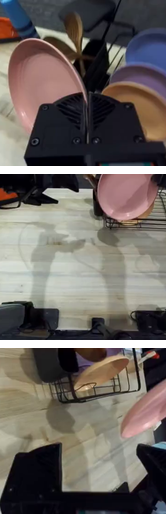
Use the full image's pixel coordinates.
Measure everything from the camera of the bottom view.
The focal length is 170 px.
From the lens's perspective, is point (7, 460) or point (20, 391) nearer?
point (7, 460)

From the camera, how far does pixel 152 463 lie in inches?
6.72

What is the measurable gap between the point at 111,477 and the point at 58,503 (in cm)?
61.2

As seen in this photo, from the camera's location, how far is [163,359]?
1.82 m

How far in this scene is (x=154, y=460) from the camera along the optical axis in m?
0.17

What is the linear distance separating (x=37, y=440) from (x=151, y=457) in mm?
323

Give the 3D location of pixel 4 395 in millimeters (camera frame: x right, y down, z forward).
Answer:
(-184, -83, 377)

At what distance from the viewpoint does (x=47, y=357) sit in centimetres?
36.5

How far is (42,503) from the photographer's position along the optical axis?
0.11m

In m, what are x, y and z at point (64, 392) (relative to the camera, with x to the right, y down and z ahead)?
(-0.057, -0.118, 0.520)

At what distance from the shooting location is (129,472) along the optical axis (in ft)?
2.66

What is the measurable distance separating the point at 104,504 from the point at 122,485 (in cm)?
68.3

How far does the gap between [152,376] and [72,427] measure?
1734 millimetres

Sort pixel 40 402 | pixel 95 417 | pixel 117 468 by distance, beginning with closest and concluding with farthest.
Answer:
pixel 40 402 < pixel 95 417 < pixel 117 468

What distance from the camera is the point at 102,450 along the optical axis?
2.151 ft

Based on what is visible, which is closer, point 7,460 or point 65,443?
point 7,460

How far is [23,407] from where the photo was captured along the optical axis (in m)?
0.41

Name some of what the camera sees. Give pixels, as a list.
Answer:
- plate (165,398)
